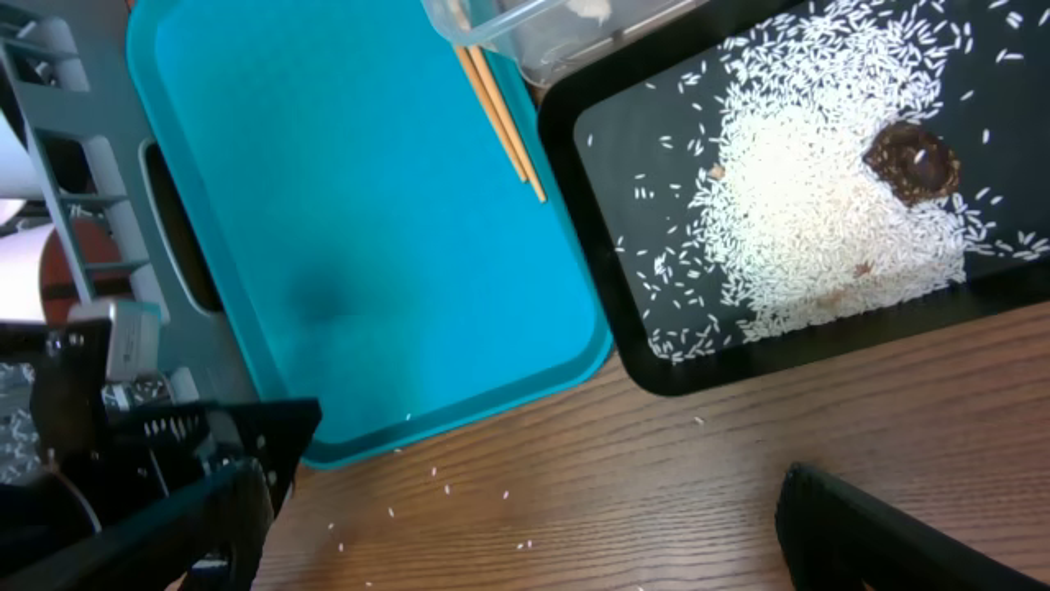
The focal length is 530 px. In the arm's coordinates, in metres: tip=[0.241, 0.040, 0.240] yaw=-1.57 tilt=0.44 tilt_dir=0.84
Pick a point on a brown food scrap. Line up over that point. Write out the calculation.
Brown food scrap: at (913, 161)
Where the gripper would land: (657, 298)
Gap right in the picture ≈ 0.121 m
Gap up in the picture ≈ 0.076 m
Picture right, in the arm's axes = (cos(yaw), sin(yaw)) = (cos(-1.57), sin(-1.57)) = (0.001, -1.000)
Picture up, in the arm's axes = (-sin(yaw), cos(yaw)) = (1.000, 0.001)
Move = gap right * picture right + gap up * picture up = 0.121 * (0.001, -1.000) + 0.076 * (1.000, 0.001) = (0.076, -0.121) m
Target = tip + move = (0.241, 0.040) + (0.076, -0.121) = (0.317, -0.081) m
Distance to move = sqrt(0.076^2 + (-0.121)^2) = 0.143 m
Lined up before moving (within 0.02 m)? 0.143 >= 0.02, so no
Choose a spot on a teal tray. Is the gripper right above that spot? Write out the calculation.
Teal tray: at (396, 261)
Where the gripper would land: (657, 298)
Gap right in the picture ≈ -0.187 m
Gap up in the picture ≈ 0.017 m
Picture right, in the arm's axes = (cos(yaw), sin(yaw)) = (cos(-1.57), sin(-1.57)) = (0.001, -1.000)
Picture up, in the arm's axes = (-sin(yaw), cos(yaw)) = (1.000, 0.001)
Move = gap right * picture right + gap up * picture up = -0.187 * (0.001, -1.000) + 0.017 * (1.000, 0.001) = (0.017, 0.187) m
Target = tip + move = (0.241, 0.040) + (0.017, 0.187) = (0.258, 0.227) m
Distance to move = sqrt(0.017^2 + 0.187^2) = 0.188 m
Lined up (within 0.02 m)? 0.188 >= 0.02, so no
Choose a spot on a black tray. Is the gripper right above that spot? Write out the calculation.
Black tray: at (1008, 284)
Where the gripper would land: (657, 298)
Gap right in the picture ≈ 0.167 m
Gap up in the picture ≈ 0.017 m
Picture right, in the arm's axes = (cos(yaw), sin(yaw)) = (cos(-1.57), sin(-1.57)) = (0.001, -1.000)
Picture up, in the arm's axes = (-sin(yaw), cos(yaw)) = (1.000, 0.001)
Move = gap right * picture right + gap up * picture up = 0.167 * (0.001, -1.000) + 0.017 * (1.000, 0.001) = (0.017, -0.167) m
Target = tip + move = (0.241, 0.040) + (0.017, -0.167) = (0.258, -0.127) m
Distance to move = sqrt(0.017^2 + (-0.167)^2) = 0.168 m
Lined up (within 0.02 m)? 0.168 >= 0.02, so no
